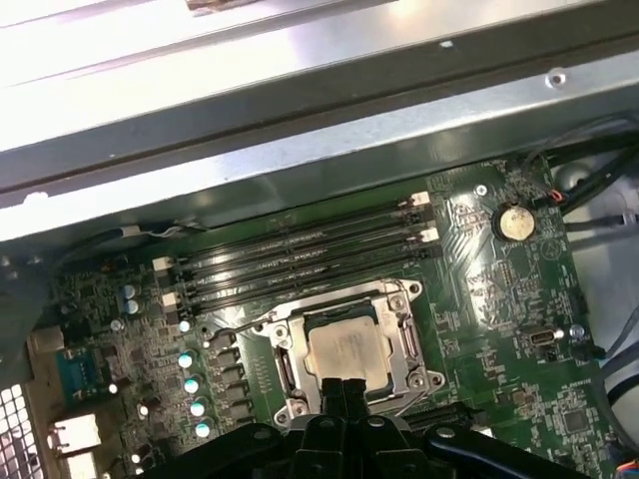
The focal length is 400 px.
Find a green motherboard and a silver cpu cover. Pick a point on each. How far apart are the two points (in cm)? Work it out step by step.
Green motherboard: at (154, 313), depth ≈ 23.4 cm
Silver cpu cover: at (355, 331), depth ≈ 22.5 cm
Gap across the image ≈ 11.9 cm
Depth gap = 23.4 − 22.5 = 0.9 cm
Straight-line distance = √(gap across the image² + depth gap²) = √(11.9² + 0.9²) = 11.9 cm
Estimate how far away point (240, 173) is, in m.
0.085
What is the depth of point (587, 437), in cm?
23.2
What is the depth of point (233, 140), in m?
0.085
